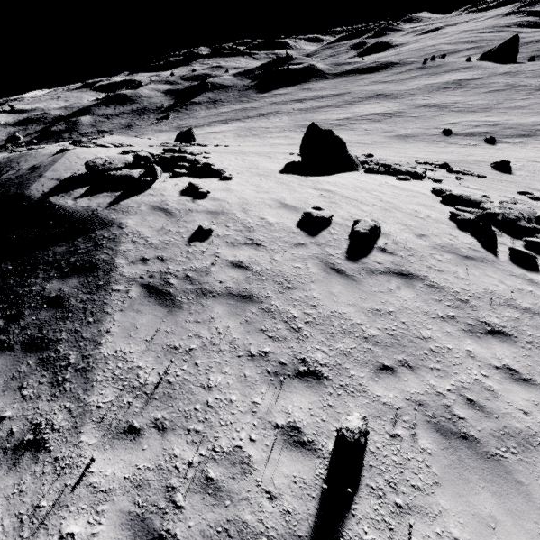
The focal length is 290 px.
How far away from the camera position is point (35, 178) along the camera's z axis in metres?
12.3

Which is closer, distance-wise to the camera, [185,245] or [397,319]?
[397,319]

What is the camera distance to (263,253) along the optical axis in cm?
770

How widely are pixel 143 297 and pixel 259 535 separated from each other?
4568 millimetres

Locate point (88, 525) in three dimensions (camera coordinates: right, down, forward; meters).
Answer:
(-2.05, 2.88, 3.32)

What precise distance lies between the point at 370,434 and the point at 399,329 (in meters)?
2.32

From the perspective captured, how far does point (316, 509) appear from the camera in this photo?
3552 millimetres

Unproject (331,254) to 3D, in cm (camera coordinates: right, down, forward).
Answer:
(167, -43, 791)

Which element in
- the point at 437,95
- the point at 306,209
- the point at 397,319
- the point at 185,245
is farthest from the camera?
the point at 437,95

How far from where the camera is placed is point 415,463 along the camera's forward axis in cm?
399

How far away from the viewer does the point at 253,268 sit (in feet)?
23.5

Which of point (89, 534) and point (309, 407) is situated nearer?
point (89, 534)

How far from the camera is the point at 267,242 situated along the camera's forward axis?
8.19m

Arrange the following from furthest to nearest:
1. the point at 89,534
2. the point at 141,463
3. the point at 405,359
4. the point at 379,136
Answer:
the point at 379,136, the point at 405,359, the point at 141,463, the point at 89,534

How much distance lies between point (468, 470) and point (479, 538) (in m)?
0.73

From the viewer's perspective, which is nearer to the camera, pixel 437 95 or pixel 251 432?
pixel 251 432

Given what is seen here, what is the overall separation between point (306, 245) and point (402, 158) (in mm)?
22468

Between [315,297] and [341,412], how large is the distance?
251 centimetres

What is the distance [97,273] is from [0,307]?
223 cm

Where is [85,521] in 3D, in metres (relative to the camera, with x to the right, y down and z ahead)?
(-2.10, 2.86, 3.34)

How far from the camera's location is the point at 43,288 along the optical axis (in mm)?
6920

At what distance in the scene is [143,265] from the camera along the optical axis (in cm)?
701

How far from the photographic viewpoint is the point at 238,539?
3295 millimetres
